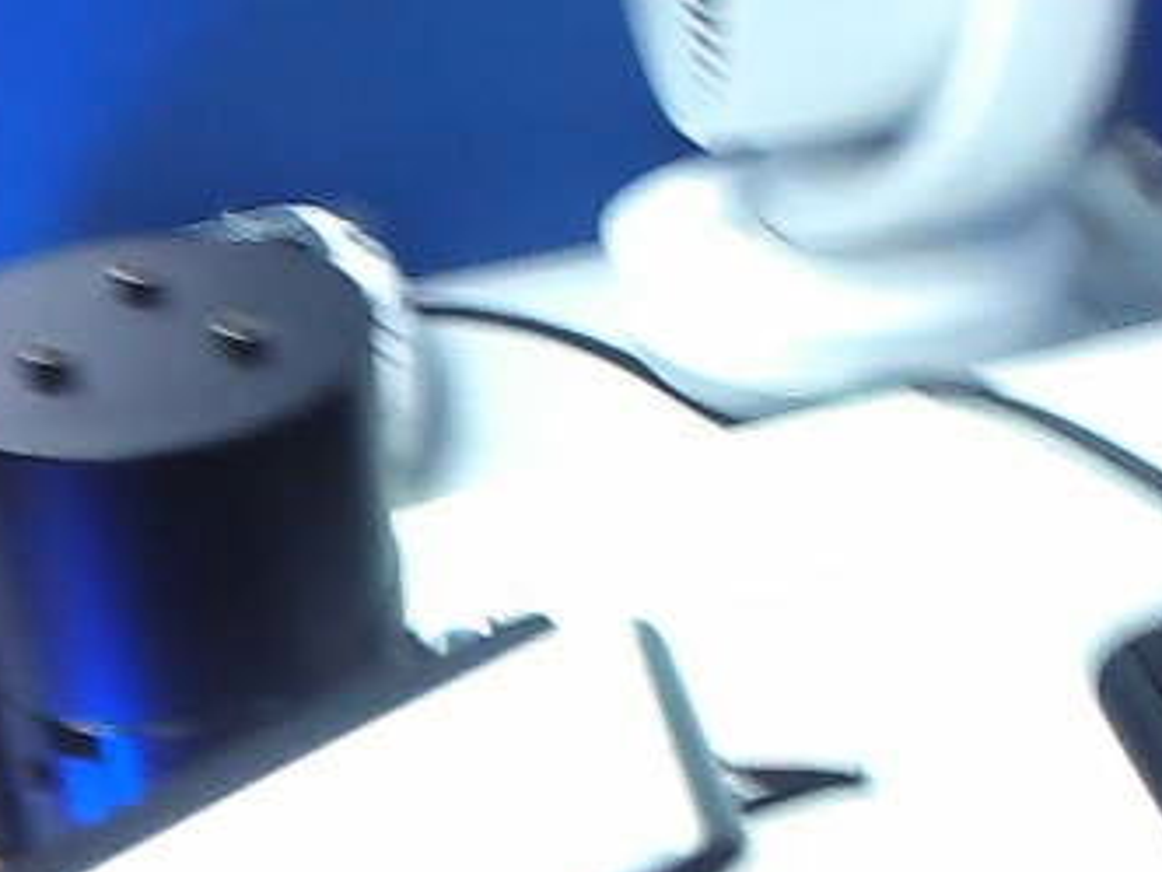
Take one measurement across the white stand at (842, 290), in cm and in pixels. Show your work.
Actual span ≈ 20.2 cm
Opposite edges: (611, 259), (1066, 321)
Span in pixels = √((1066 − 611)² + (321 − 259)²) = 459 px
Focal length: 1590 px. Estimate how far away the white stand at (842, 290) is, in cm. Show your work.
Distance = focal length × actual span / span in pixels = 1590 × 20.2 / 459 = 70.0 cm
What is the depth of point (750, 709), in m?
0.438
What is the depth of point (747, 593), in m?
0.482
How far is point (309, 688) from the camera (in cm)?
21.6
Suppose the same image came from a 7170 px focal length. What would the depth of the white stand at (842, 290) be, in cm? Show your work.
Distance = focal length × actual span / span in pixels = 7170 × 20.2 / 459 = 315.5 cm
